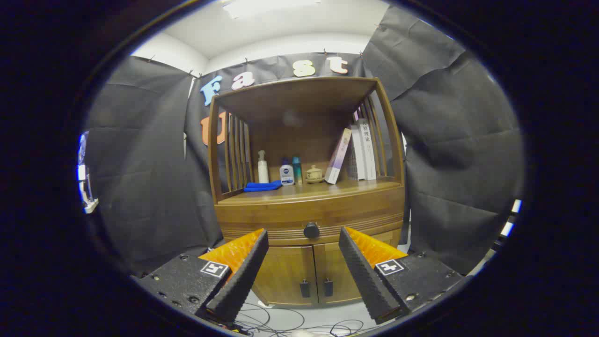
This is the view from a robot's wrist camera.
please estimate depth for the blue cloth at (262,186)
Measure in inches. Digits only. 23.9
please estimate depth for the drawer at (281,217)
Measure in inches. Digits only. 14.3
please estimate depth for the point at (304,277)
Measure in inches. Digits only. 14.1
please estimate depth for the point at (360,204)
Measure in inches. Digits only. 13.8
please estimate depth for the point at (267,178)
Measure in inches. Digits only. 26.9
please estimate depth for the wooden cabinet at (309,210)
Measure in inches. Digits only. 14.1
